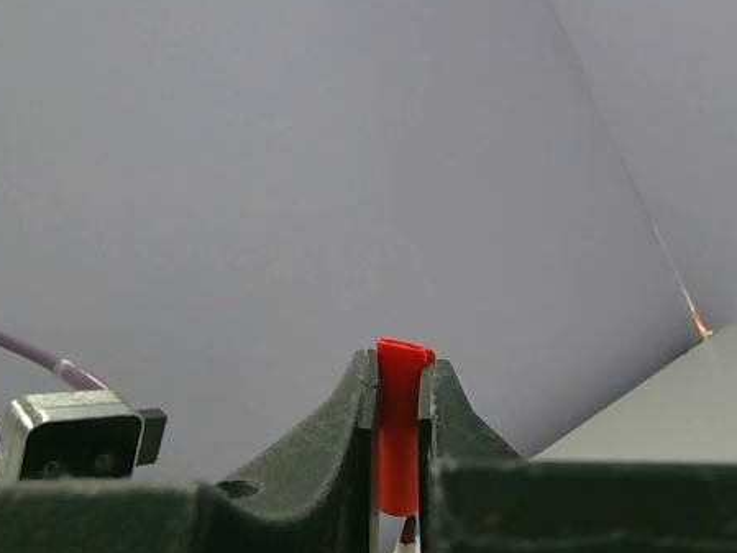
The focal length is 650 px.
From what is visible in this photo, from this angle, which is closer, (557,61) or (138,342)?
(138,342)

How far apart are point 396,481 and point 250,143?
2.161ft

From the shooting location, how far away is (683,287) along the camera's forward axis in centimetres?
89.9

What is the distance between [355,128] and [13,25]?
36.7 centimetres

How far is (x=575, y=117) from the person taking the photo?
855mm

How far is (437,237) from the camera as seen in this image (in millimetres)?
813

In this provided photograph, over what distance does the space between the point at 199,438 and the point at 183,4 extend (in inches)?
19.16

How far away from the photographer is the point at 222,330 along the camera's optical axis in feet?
2.482

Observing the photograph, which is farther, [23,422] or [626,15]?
[626,15]

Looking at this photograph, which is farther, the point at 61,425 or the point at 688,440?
the point at 688,440

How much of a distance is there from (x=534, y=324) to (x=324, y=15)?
1.530 feet

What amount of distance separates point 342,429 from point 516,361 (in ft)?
2.543

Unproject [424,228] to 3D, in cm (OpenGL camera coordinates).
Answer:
(7.1, 5.9, -80.9)

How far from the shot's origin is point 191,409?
2.463ft

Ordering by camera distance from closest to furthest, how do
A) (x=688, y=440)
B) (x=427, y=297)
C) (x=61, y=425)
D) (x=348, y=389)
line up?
(x=348, y=389) < (x=61, y=425) < (x=688, y=440) < (x=427, y=297)

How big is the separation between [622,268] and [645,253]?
0.144 feet

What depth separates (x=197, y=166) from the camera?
0.747 metres

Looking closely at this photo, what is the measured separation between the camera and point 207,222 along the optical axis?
29.58 inches

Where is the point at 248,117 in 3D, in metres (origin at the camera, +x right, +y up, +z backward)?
(-0.135, 0.182, -0.759)

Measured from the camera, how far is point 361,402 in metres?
0.112

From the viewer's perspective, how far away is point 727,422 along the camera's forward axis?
25.24 inches

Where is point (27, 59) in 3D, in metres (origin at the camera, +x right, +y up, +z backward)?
(-0.352, 0.224, -0.709)

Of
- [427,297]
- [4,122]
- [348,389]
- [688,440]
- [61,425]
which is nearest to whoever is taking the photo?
[348,389]
